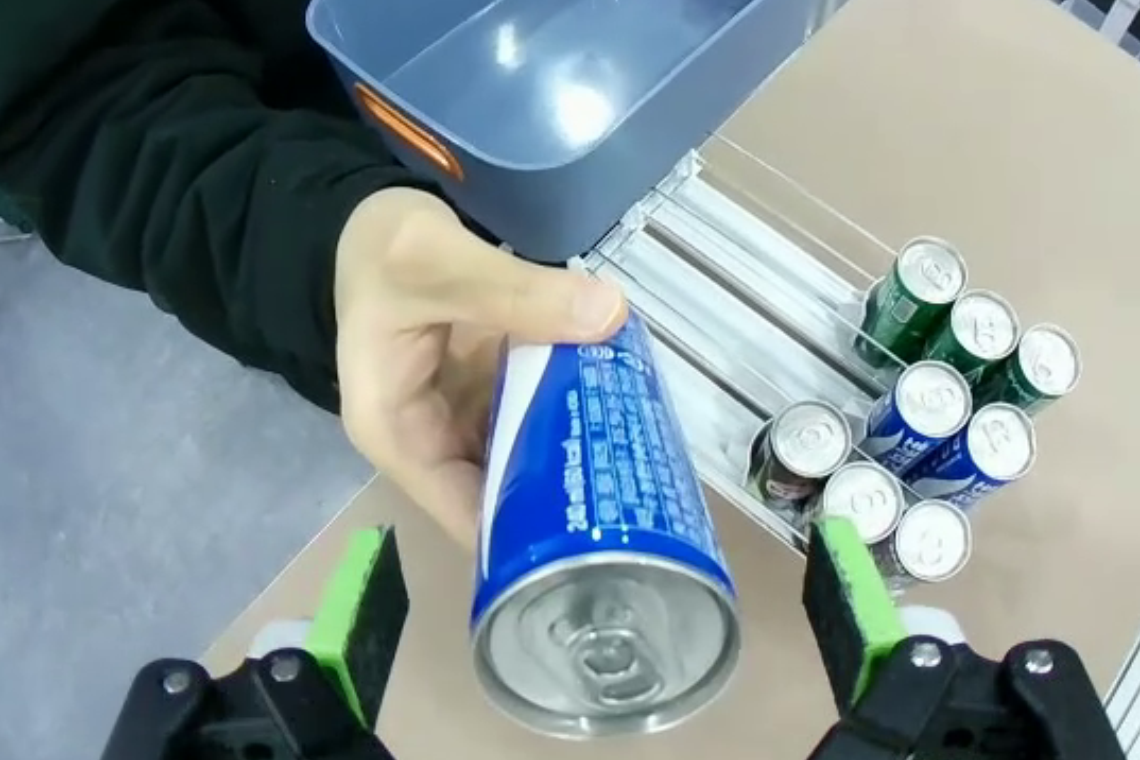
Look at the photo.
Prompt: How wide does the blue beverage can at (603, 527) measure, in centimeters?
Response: 4.2 cm

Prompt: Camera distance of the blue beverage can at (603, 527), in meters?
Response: 0.123 m

